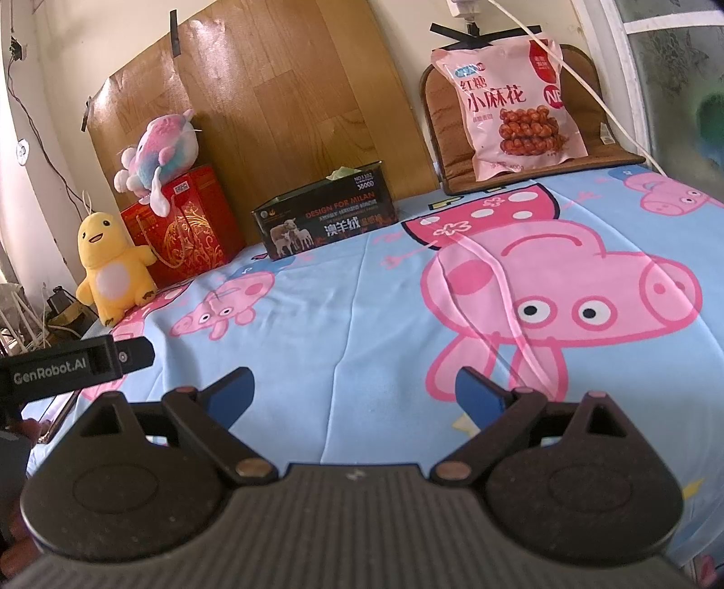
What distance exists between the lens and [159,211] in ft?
1.79

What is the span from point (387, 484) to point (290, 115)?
657 millimetres

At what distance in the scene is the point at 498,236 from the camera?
31.4 centimetres

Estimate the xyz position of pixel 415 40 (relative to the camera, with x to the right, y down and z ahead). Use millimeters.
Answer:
(117, -459, 488)

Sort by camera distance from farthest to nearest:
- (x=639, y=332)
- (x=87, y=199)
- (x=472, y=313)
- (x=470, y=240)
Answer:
(x=87, y=199), (x=470, y=240), (x=472, y=313), (x=639, y=332)

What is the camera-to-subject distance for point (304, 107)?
568mm

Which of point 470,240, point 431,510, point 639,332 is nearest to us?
point 431,510

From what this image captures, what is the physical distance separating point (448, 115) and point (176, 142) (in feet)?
1.67

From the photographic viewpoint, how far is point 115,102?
0.58 metres

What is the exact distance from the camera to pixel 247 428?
0.21 meters

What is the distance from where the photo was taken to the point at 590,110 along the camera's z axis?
468 mm

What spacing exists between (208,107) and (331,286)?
0.53 m

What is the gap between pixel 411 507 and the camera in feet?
0.14

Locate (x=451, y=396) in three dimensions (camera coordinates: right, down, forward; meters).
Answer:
(0.057, 0.060, 0.181)

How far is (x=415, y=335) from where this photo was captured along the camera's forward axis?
0.778 feet

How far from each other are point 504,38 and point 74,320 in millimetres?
1188

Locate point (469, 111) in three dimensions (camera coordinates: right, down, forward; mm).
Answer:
(189, -290, 469)

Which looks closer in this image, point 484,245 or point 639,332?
point 639,332

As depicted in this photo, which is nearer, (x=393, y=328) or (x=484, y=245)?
(x=393, y=328)

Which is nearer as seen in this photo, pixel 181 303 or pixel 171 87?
pixel 181 303

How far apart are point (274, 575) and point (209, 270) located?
0.67 meters

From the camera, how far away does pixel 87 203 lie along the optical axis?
72.7 centimetres

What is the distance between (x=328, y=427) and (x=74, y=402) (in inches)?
15.91
